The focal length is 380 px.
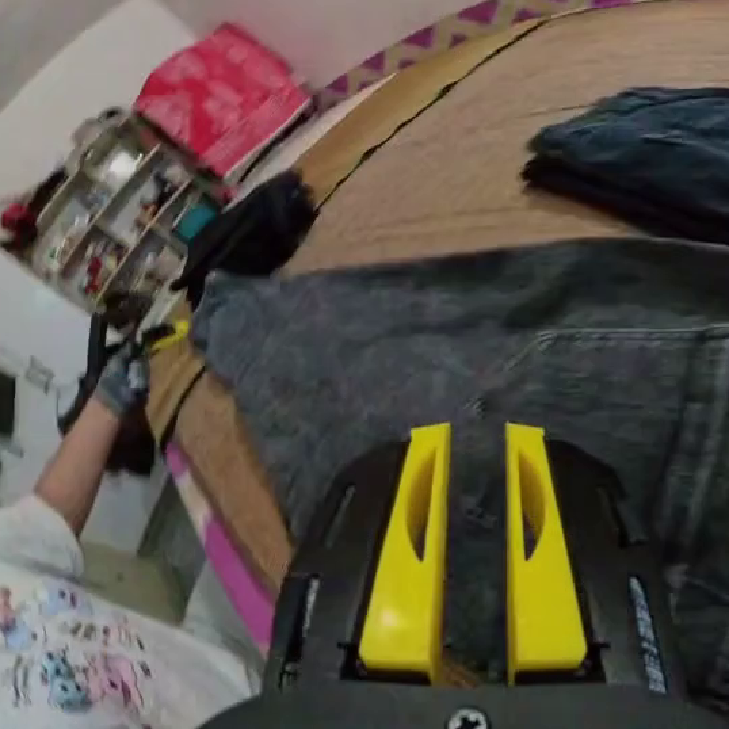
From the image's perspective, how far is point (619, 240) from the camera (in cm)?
21.5

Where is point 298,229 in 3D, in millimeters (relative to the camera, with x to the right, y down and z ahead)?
(-143, -274, 778)

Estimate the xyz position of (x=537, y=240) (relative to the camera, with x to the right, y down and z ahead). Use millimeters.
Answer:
(159, -126, 336)

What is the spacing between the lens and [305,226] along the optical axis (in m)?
0.801

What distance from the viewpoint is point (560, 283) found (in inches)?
9.86

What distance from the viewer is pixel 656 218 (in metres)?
0.242

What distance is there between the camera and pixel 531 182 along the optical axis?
0.396 m

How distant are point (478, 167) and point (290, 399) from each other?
16.30 inches

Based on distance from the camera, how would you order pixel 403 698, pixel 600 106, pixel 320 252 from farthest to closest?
pixel 320 252, pixel 600 106, pixel 403 698

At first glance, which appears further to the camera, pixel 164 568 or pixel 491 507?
pixel 164 568

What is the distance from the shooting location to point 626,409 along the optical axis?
17.3 cm

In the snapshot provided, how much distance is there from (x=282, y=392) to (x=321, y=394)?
87mm

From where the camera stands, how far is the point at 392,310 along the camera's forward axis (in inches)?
16.06

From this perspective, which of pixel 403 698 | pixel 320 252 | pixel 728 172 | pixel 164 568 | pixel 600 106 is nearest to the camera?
pixel 403 698

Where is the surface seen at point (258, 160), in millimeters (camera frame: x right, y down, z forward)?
(-786, -1380, 2470)

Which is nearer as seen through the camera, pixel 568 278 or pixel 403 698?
pixel 403 698

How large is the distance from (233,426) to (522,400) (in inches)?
16.90

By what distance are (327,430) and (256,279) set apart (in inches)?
20.99

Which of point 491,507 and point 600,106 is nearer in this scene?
point 491,507

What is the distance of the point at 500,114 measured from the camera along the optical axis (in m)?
0.610

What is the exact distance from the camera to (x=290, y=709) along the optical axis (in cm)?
4.3

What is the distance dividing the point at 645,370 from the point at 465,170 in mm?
465

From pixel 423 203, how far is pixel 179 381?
2.077 ft
